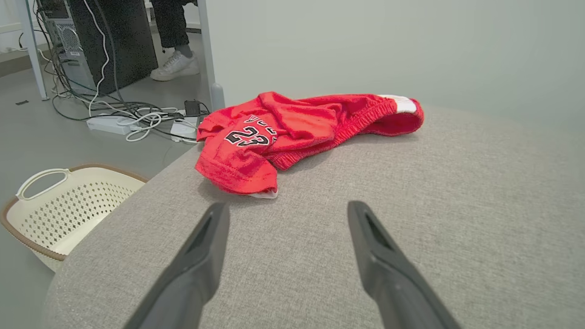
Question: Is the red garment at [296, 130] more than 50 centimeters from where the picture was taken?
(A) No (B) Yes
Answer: A

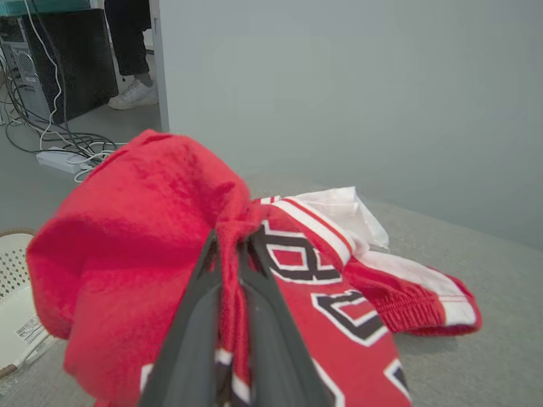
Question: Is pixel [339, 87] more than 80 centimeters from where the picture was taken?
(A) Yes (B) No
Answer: B

